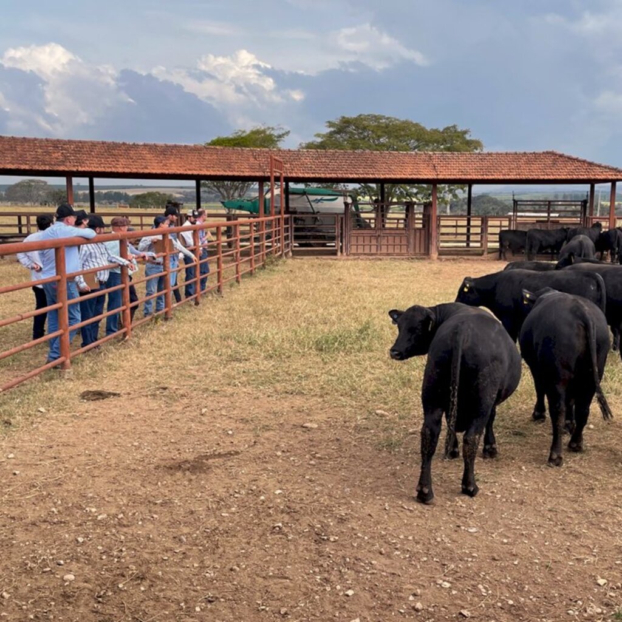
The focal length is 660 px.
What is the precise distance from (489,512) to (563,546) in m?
0.44

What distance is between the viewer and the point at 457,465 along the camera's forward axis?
4.20 metres

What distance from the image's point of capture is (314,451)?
175 inches

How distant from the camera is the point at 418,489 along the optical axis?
371 cm

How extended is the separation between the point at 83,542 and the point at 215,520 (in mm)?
653

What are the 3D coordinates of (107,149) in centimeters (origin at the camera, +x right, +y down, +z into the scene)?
(-611, -484, 1992)

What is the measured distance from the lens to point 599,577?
2990 millimetres

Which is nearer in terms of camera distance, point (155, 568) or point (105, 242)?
point (155, 568)

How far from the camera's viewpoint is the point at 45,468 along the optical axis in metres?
4.11

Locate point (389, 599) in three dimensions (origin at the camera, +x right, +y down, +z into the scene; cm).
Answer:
(33, 122, 281)

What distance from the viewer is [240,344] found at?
7.34 m

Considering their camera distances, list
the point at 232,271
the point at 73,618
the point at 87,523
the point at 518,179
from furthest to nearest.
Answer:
the point at 518,179, the point at 232,271, the point at 87,523, the point at 73,618

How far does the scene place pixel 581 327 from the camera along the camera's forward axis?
4.19 m

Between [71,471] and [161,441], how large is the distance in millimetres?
684

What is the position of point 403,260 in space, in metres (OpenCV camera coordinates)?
(2.63, -1.45, 19.00)

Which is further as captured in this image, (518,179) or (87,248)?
(518,179)

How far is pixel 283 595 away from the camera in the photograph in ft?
9.30

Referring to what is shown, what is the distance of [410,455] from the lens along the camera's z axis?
14.4ft

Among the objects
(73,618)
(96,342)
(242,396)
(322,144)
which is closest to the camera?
(73,618)

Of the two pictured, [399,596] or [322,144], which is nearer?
[399,596]

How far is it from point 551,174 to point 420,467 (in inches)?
708

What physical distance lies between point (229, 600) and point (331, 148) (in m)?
38.3

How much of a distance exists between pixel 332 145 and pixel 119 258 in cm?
3355
